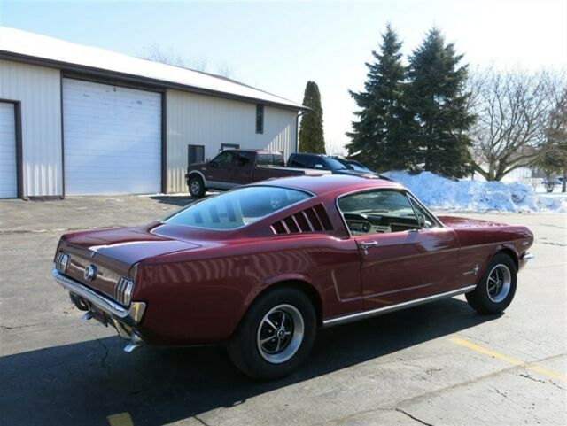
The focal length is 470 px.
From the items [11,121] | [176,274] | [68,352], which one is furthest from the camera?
[11,121]

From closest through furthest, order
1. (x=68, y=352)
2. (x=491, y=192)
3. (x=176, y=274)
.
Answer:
(x=176, y=274) → (x=68, y=352) → (x=491, y=192)

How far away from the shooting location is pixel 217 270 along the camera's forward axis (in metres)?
3.23

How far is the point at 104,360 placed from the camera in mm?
3902

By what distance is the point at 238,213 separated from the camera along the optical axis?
4051mm

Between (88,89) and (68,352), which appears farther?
(88,89)

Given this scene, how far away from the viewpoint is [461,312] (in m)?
5.52

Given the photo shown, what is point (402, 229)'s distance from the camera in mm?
4598

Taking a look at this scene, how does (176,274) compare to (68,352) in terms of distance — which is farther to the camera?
(68,352)

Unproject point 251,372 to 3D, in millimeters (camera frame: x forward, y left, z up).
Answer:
(3467, 238, -1174)

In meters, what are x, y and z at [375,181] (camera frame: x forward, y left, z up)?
(4.66, -0.91, 0.32)

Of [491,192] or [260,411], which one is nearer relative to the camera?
[260,411]

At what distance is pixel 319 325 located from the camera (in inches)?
152

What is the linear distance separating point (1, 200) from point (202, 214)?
478 inches

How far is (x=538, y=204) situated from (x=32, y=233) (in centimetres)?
2166

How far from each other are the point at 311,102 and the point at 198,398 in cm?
3426

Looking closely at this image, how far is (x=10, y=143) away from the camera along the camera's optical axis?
1431 centimetres

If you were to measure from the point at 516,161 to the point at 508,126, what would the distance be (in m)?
2.35

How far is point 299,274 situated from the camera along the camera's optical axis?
3598 millimetres

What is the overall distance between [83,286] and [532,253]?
29.4 feet

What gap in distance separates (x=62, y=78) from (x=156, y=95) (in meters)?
3.80

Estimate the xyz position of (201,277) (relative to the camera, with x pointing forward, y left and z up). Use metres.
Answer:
(3.16, 0.55, -0.43)

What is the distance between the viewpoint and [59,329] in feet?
15.0
